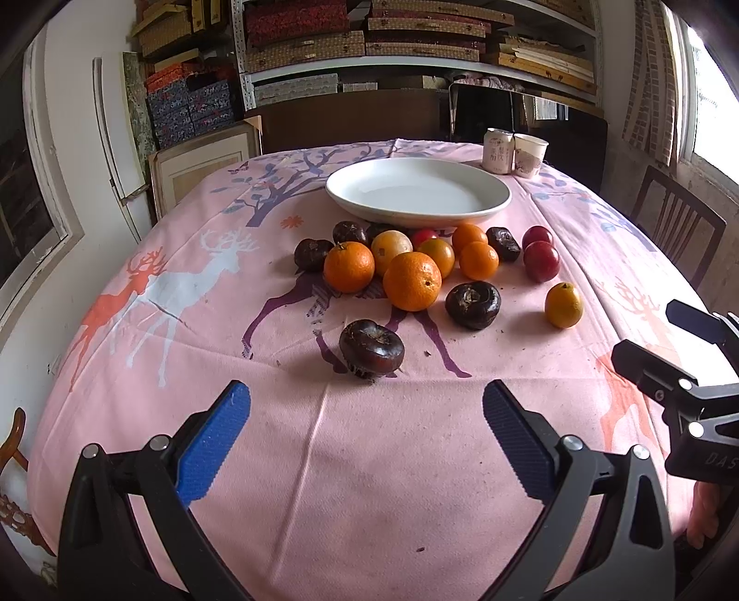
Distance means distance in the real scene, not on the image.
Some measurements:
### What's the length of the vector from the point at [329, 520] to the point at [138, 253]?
The point at [329, 520] and the point at [138, 253] sit about 0.429 metres from each other.

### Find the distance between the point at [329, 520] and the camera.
The distance from the camera to the point at [329, 520] comes out to 0.115 metres.

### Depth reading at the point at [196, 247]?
In this image, the depth of the point at [196, 247] is roughly 0.328 metres.

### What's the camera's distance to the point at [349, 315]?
From the viewpoint of this photo, the point at [349, 315] is 0.233 metres away.

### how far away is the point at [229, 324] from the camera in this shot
In this image, the depth of the point at [229, 324] is roughly 0.233 metres.

